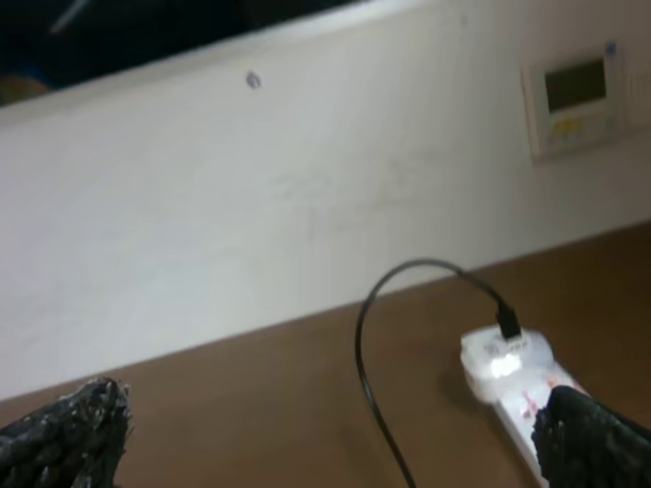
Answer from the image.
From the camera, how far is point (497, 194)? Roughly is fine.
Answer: 62 cm
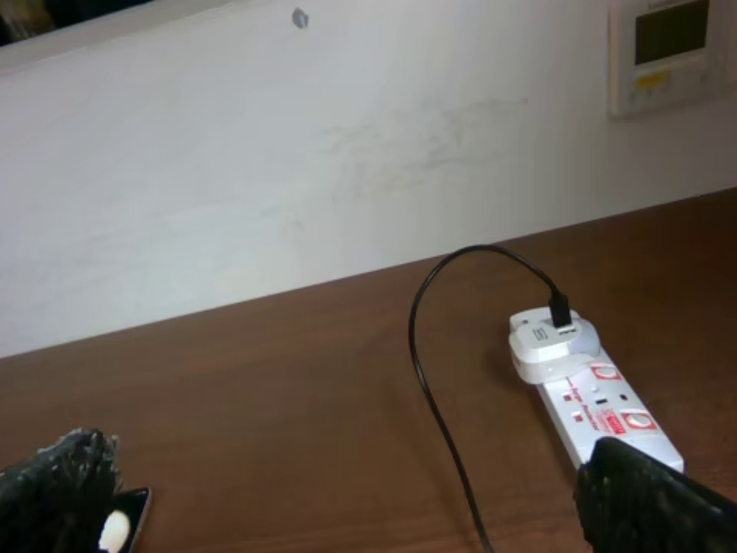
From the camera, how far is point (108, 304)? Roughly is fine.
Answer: 71 cm
